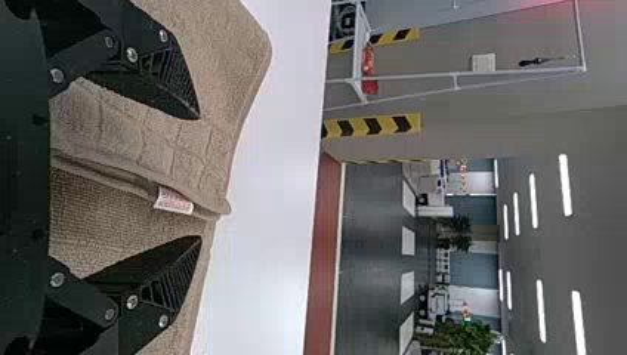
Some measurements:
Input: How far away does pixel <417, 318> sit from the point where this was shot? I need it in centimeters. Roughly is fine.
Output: The depth is 829 centimeters.
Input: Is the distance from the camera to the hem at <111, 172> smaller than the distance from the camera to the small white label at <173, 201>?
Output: Yes.
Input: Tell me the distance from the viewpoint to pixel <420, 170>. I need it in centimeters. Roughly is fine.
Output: Approximately 692 centimeters.
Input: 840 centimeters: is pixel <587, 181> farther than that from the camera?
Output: No.
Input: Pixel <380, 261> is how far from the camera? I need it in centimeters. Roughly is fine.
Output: Maybe 461 centimeters.
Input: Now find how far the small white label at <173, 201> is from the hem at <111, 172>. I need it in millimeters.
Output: About 43 millimeters.
